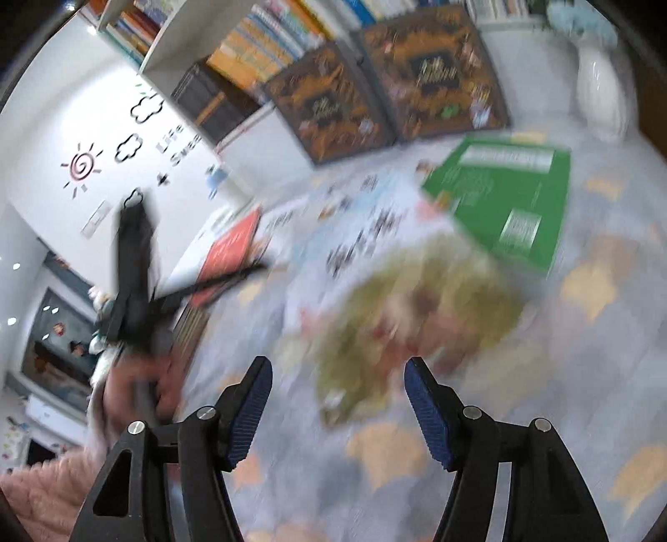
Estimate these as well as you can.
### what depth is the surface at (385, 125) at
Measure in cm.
37.0cm

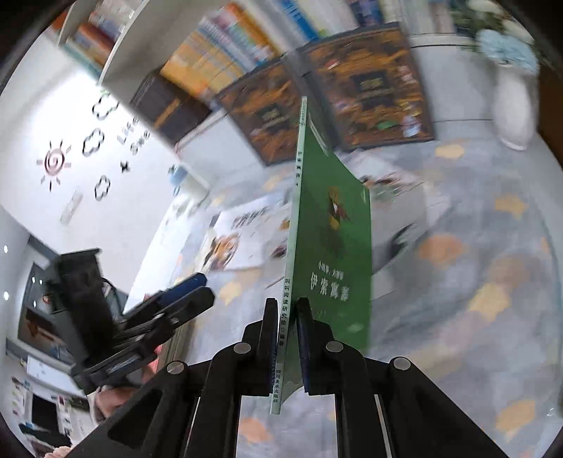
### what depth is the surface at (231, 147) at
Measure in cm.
55.2cm

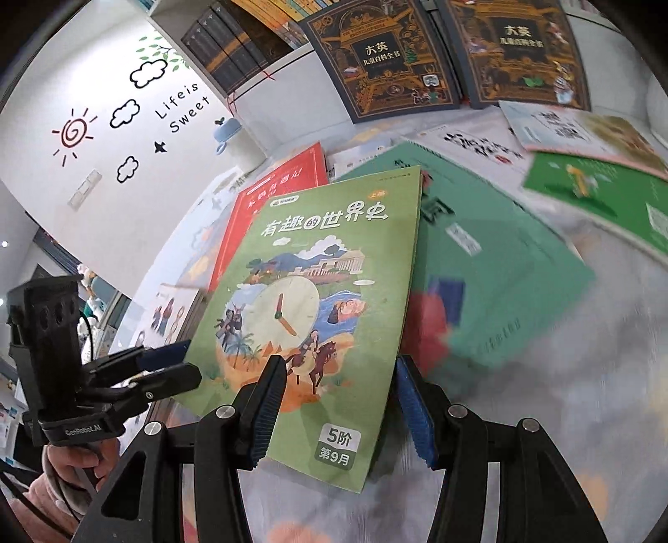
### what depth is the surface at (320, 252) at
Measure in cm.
18.2cm

